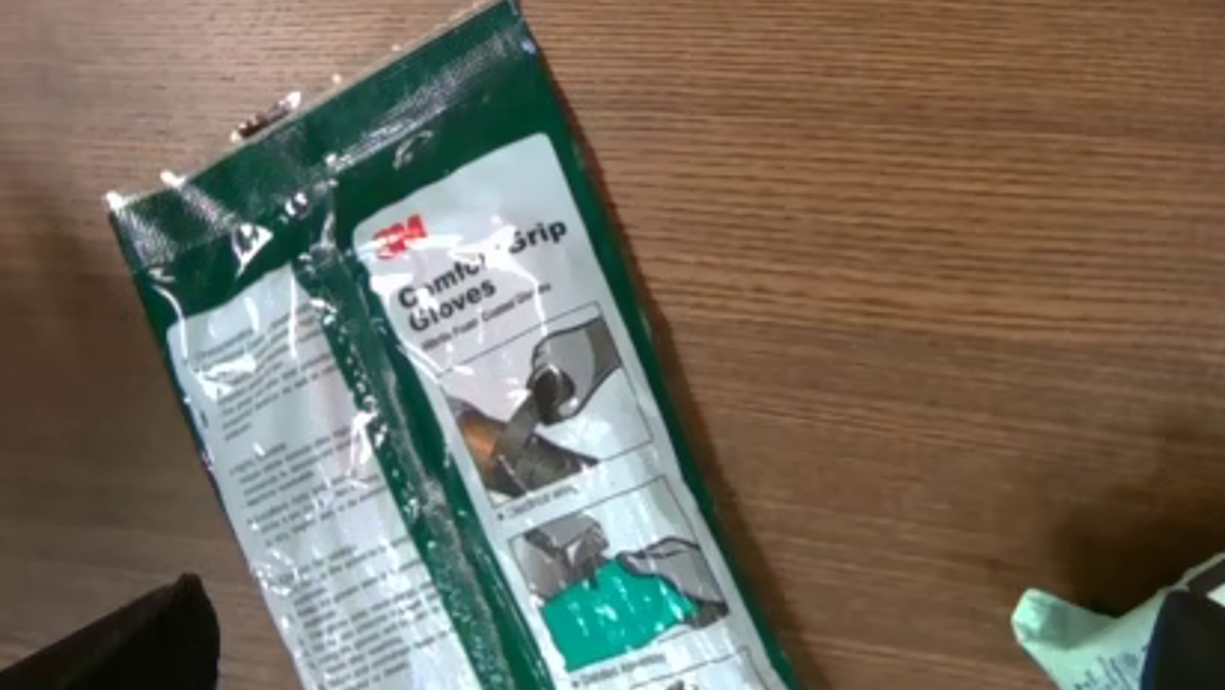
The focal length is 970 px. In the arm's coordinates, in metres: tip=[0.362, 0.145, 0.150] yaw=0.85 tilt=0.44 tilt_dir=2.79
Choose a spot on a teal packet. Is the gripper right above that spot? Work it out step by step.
Teal packet: pixel (382, 272)
Where the gripper would land: (787, 406)
Error right in the image ~ -0.113 m
Error up in the image ~ 0.035 m
Image right, in the arm's axes = (cos(yaw), sin(yaw)) = (cos(0.85), sin(0.85)) = (0.660, 0.751)
Image up, in the arm's axes = (-sin(yaw), cos(yaw)) = (-0.751, 0.660)
Move = error right * image right + error up * image up = -0.113 * (0.660, 0.751) + 0.035 * (-0.751, 0.660) = (-0.101, -0.062) m
Goal = tip + move = (0.362, 0.145) + (-0.101, -0.062) = (0.261, 0.083) m
Distance to move = sqrt((-0.101)**2 + (-0.062)**2) = 0.119 m
Lined up (within 0.02 m)? 0.119 >= 0.02, so no
